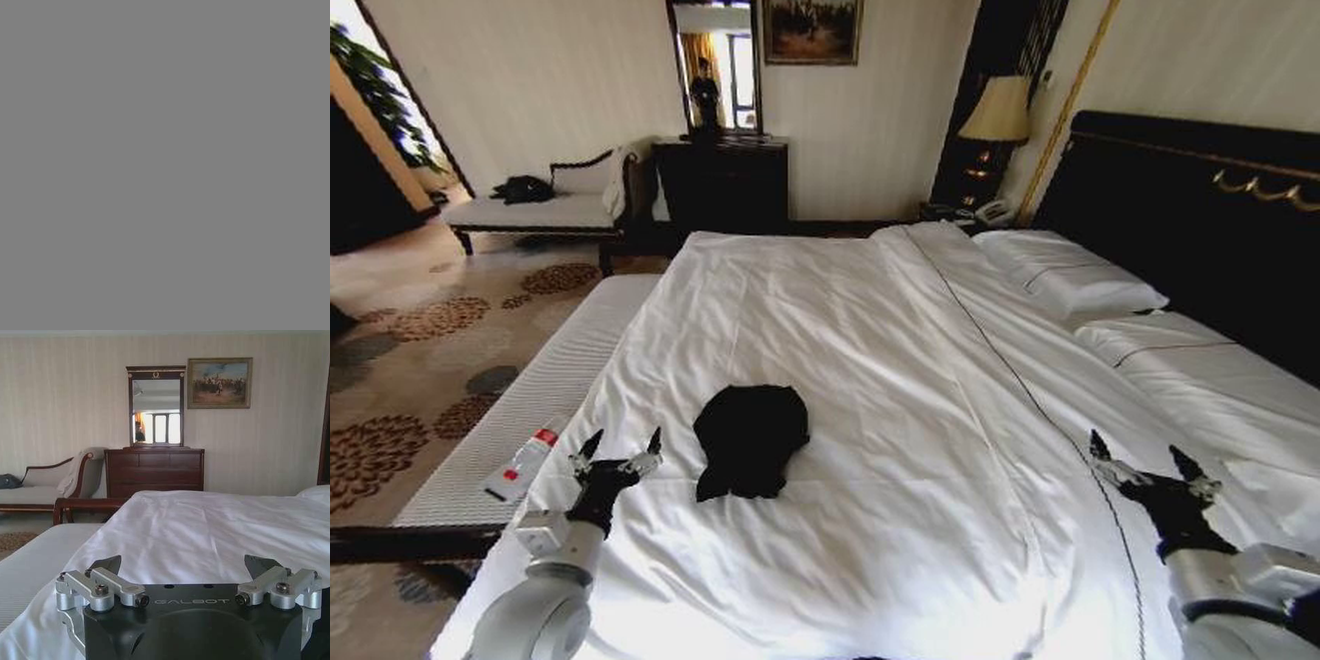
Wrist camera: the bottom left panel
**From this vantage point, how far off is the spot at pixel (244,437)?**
3.48 meters

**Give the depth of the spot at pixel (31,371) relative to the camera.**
3.44 meters

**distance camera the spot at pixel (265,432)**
3.46 meters

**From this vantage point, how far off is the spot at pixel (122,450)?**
3.12 meters

